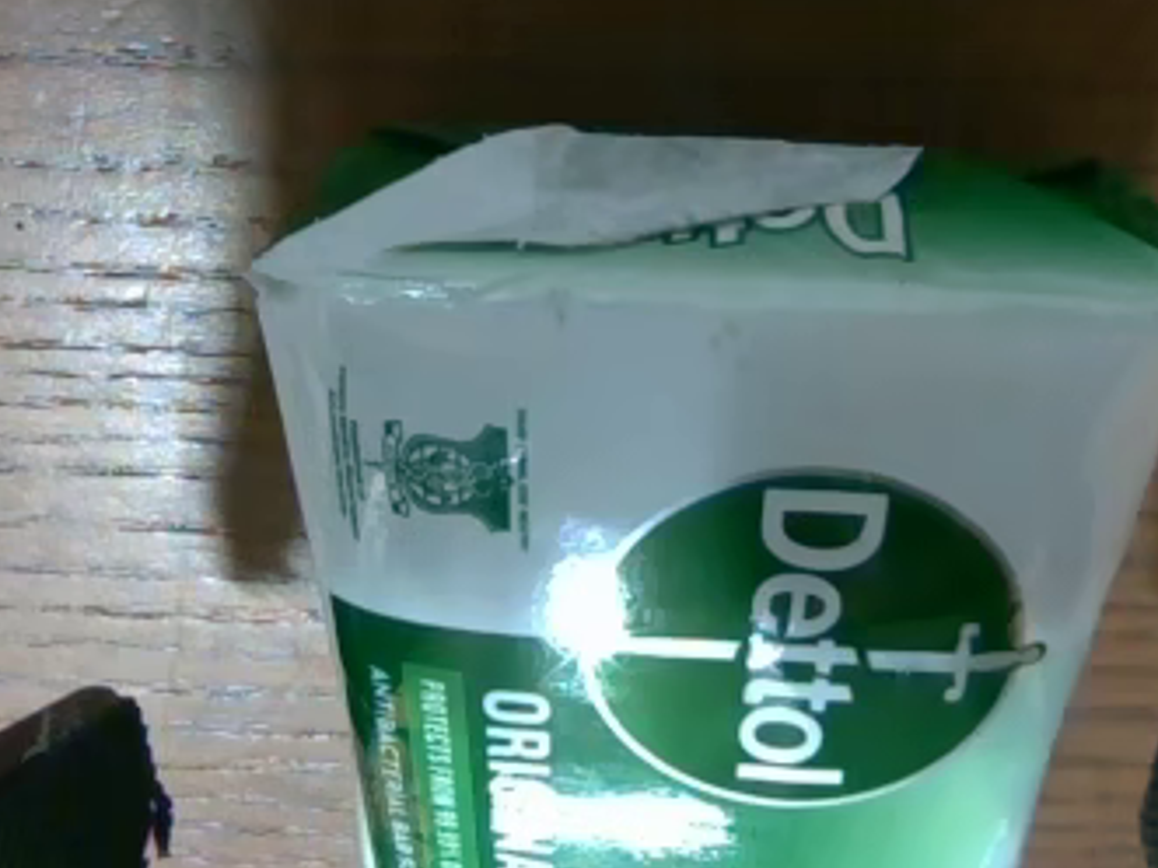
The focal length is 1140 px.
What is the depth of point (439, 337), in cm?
6.3
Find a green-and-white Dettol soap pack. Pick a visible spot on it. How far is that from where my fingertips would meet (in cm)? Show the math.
Where the fingertips would meet: pixel (630, 796), depth ≈ 9.5 cm
Green-and-white Dettol soap pack: pixel (732, 390), depth ≈ 6.3 cm
Ahead = object depth − fingertip depth = 6.3 − 9.5 = -3.2 cm
Right of the fingertips ≈ 0.6 cm
Down from the fingertips ≈ -3.4 cm
Total distance = √(ahead² + right² + down²) = √((-3.2)² + 0.6² + (-3.4)²) = 4.7 cm
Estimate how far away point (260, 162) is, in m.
0.09
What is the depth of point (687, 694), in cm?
7.4
